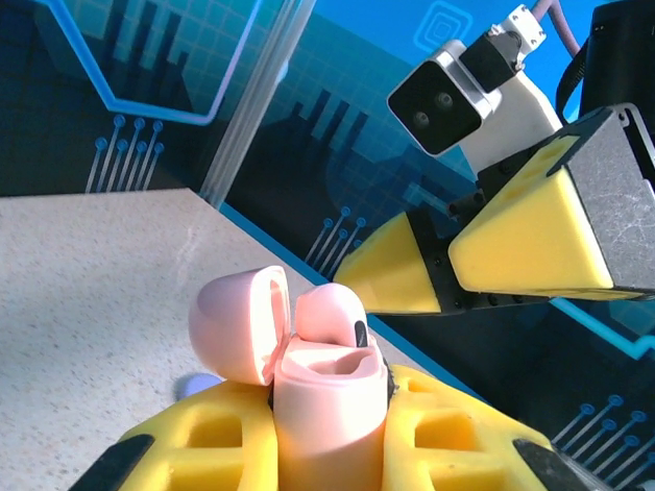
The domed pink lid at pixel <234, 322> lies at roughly 0.068m from the camera.
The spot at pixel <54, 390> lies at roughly 0.343m from the camera.
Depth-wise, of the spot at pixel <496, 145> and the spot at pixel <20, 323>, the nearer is the spot at pixel <496, 145>.
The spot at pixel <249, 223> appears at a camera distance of 0.857m.
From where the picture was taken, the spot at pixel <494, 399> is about 0.707m away.
